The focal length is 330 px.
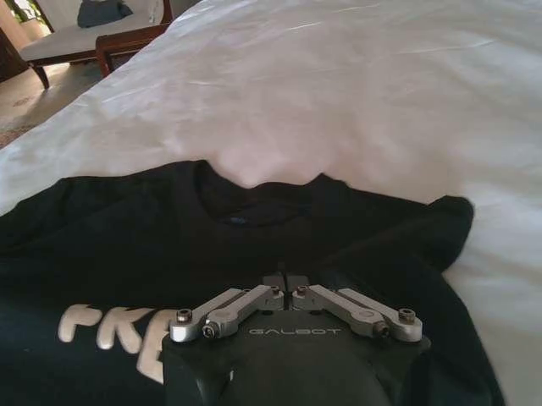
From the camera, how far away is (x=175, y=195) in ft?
1.239

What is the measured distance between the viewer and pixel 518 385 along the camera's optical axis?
184mm

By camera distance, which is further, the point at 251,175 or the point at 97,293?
the point at 251,175

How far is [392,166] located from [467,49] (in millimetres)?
277

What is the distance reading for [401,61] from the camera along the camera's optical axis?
504 mm

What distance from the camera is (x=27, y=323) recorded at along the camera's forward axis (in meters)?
0.266

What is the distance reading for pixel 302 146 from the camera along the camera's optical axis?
406mm

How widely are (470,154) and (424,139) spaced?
49 millimetres

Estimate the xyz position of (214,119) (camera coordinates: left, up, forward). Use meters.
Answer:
(0.079, 0.131, 0.502)

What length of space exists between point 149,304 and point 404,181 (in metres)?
0.267

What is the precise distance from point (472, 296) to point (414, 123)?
0.225 m

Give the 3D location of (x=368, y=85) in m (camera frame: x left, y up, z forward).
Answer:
(-0.148, 0.176, 0.480)

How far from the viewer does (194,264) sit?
0.314 meters

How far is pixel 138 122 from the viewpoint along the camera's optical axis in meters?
0.547

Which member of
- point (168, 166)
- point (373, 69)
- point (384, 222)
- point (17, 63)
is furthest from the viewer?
point (17, 63)

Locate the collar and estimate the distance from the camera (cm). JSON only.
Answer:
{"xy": [253, 198], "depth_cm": 34.6}

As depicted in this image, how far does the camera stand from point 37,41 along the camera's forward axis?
3150 millimetres

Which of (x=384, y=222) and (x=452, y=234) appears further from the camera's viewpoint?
(x=384, y=222)
